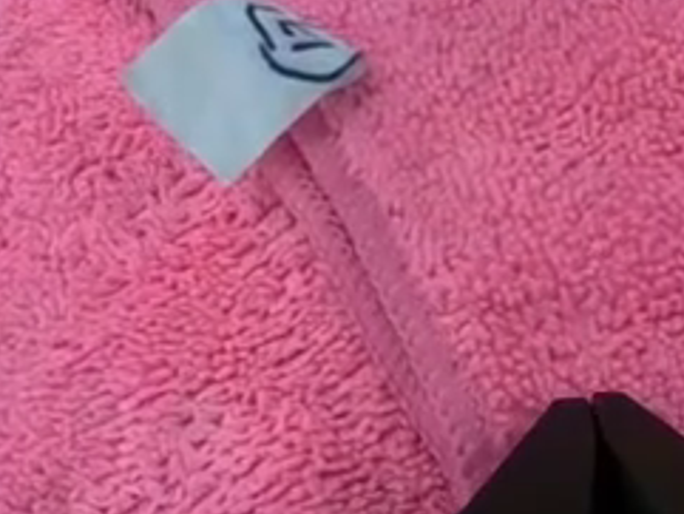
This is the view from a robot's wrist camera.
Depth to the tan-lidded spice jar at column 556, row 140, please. No tan-lidded spice jar visible
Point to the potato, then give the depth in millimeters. Not found
At which pixel can you see the white label, and how far away, in millimeters? column 236, row 78, 145 millimeters
